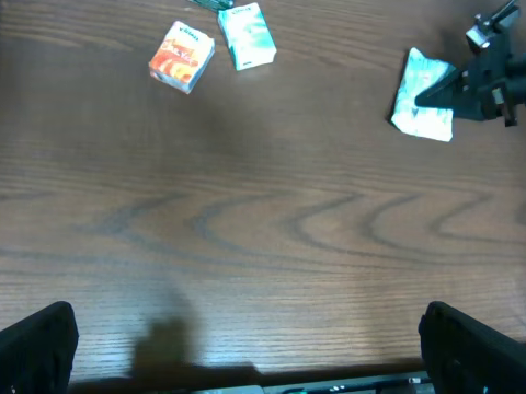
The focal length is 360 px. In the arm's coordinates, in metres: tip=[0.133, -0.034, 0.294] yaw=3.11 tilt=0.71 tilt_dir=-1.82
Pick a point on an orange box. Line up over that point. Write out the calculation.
Orange box: pixel (180, 60)
Where the gripper would land: (188, 292)
Gap right in the picture ≈ -0.024 m
Gap up in the picture ≈ 0.262 m
Picture right, in the arm's axes = (cos(yaw), sin(yaw)) = (cos(3.11), sin(3.11)) = (-1.000, 0.032)
Picture up, in the arm's axes = (-sin(yaw), cos(yaw)) = (-0.032, -1.000)
Move = gap right × picture right + gap up × picture up = -0.024 × (-1.000, 0.032) + 0.262 × (-0.032, -1.000) = (0.016, -0.263) m
New position = tip + move = (0.133, -0.034) + (0.016, -0.263) = (0.149, -0.297) m
Length of the move = √(0.016² + (-0.263)²) = 0.263 m
Lined up to begin with (within 0.02 m)? 0.263 ≥ 0.02, so no
